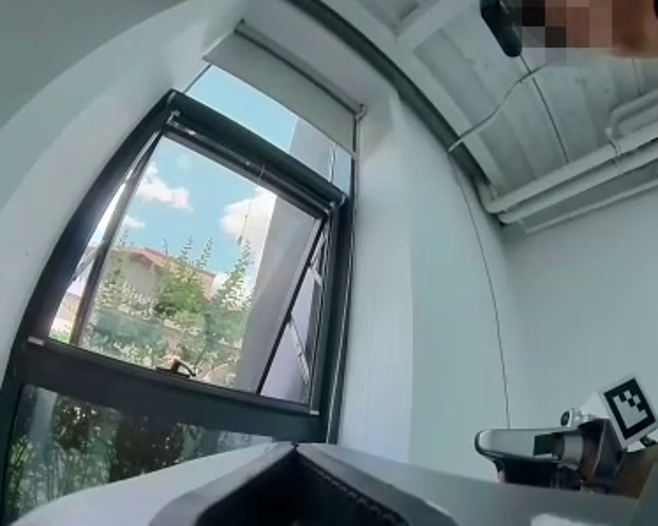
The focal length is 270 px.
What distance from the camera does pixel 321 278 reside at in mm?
883

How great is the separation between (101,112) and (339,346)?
761 millimetres

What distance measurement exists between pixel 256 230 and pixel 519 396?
152.7cm

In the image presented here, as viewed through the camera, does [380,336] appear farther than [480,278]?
No

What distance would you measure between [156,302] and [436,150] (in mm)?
1522

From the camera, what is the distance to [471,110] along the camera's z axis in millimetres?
1545

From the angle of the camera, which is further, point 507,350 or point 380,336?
point 507,350

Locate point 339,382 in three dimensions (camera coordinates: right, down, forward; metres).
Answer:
(0.036, 0.328, 0.691)

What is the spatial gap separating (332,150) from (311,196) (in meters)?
0.32

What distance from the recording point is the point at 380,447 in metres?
0.51

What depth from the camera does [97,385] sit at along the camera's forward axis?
1.120 ft

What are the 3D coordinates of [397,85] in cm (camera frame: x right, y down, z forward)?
(41.1, -102.6, 145.0)

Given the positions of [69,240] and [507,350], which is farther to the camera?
[507,350]

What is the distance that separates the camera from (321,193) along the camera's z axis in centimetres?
98.8

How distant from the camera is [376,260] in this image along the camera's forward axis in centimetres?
82.2

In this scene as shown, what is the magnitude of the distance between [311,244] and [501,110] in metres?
1.52

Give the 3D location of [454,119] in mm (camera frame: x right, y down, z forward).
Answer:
(722, -836, 1450)

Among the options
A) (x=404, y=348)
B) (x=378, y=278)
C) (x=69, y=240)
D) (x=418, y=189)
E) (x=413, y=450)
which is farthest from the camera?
(x=418, y=189)

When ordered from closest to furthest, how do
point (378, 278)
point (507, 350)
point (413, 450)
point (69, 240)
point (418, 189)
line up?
point (69, 240), point (413, 450), point (378, 278), point (418, 189), point (507, 350)

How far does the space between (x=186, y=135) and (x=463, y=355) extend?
1.11 meters

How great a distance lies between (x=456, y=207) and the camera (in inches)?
49.15

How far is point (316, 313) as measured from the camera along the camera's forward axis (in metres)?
0.81

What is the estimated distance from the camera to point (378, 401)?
0.59m
